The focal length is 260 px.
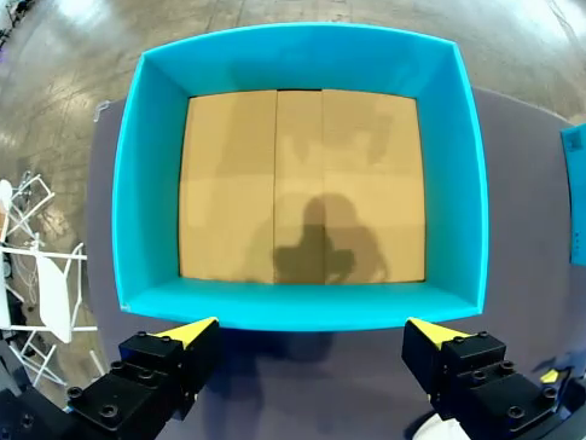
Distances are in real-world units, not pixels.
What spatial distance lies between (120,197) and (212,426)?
0.426 metres

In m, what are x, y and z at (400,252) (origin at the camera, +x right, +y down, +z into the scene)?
(0.147, 0.044, 0.326)

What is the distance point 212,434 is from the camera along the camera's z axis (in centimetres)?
34.6

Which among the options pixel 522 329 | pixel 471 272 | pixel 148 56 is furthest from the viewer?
pixel 522 329

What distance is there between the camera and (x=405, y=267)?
0.325m

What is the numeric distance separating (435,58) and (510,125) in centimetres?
25.2

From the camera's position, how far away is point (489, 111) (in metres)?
0.324

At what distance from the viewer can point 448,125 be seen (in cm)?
24.2

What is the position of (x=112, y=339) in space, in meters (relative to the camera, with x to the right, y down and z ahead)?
(-0.356, 0.225, 0.366)

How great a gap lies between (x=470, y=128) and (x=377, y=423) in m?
0.471

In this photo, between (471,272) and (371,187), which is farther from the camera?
(371,187)

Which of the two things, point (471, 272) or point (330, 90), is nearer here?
point (471, 272)

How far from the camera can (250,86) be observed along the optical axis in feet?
1.106

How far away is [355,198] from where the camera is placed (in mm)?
333

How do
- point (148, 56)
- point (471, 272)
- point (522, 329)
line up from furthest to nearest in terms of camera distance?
1. point (522, 329)
2. point (148, 56)
3. point (471, 272)

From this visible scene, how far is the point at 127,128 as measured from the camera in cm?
22.4

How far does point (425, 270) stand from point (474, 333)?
165 mm

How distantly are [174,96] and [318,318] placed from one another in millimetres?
345

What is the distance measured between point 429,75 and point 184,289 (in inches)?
16.40

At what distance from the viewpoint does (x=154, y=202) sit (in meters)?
0.289

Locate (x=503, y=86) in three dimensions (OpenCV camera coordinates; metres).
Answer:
(1.300, -0.868, 1.033)

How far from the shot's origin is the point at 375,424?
0.325 m
